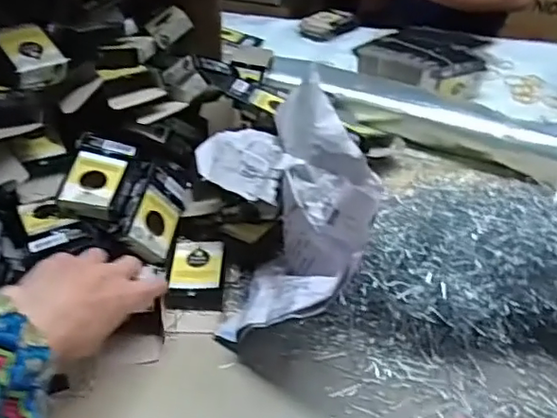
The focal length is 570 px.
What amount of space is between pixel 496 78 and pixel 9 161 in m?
0.747

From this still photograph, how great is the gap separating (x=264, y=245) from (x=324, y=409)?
18.0 centimetres

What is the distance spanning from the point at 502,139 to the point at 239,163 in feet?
1.142

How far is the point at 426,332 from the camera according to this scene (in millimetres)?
493

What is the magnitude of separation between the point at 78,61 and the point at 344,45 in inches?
22.62

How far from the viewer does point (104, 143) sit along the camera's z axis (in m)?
0.568

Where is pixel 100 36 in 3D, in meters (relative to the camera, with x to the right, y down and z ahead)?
(-0.193, -0.188, 0.619)

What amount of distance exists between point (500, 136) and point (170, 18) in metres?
0.413

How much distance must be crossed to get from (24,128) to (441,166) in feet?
1.599

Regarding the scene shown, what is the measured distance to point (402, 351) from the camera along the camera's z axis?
482 millimetres

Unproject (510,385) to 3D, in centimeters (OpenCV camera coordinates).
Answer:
(18.3, 13.9, 46.0)

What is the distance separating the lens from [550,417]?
438 millimetres

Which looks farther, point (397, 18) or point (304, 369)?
point (397, 18)

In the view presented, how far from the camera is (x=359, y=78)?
817 mm

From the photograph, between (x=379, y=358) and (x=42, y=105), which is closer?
(x=379, y=358)

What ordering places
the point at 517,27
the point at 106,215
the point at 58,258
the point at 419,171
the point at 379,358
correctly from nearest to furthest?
the point at 58,258 < the point at 379,358 < the point at 106,215 < the point at 419,171 < the point at 517,27

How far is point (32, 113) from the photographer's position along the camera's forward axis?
54.6 centimetres

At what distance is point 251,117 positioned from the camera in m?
0.647

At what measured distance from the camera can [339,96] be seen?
77.1 centimetres

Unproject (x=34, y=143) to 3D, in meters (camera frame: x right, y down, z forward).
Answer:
(-0.242, -0.065, 0.561)

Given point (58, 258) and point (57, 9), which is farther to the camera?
point (57, 9)

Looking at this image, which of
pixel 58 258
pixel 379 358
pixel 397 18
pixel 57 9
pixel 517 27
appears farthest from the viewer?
pixel 517 27

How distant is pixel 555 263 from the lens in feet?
1.490
